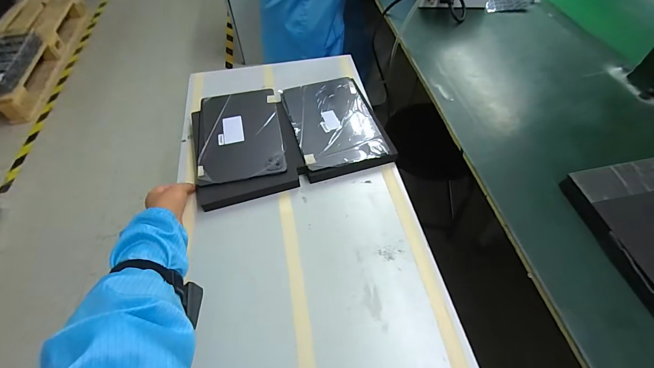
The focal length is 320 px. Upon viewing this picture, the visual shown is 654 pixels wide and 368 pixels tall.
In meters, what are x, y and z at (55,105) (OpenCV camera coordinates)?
(-1.302, -0.375, 1.525)

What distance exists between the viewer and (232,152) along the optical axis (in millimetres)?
624

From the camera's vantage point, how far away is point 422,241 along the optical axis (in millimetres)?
539

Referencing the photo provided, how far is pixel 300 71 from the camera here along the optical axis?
80.8cm

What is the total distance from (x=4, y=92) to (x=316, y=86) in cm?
154.8

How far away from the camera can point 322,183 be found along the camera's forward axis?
622mm

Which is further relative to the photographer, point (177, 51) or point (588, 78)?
point (177, 51)

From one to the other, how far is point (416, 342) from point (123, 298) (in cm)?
37.8

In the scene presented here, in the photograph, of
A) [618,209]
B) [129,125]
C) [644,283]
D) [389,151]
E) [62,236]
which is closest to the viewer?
[644,283]

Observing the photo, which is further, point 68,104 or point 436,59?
point 68,104

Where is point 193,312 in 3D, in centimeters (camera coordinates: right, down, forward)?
(-18.4, 17.8, 43.9)

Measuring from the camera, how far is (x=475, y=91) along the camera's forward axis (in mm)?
615

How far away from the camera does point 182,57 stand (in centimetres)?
162.2

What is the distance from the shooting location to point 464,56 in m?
0.688

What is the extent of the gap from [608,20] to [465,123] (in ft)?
3.419

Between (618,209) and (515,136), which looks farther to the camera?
(515,136)

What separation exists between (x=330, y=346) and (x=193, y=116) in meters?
0.541

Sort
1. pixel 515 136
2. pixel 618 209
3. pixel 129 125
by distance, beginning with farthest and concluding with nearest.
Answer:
pixel 129 125 → pixel 515 136 → pixel 618 209

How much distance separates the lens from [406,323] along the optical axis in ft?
1.550

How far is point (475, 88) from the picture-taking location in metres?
0.619

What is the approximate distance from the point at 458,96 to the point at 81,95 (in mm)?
1685

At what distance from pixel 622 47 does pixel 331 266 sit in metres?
1.260

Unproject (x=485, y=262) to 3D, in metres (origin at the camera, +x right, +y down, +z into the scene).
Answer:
(0.503, 0.250, 1.009)
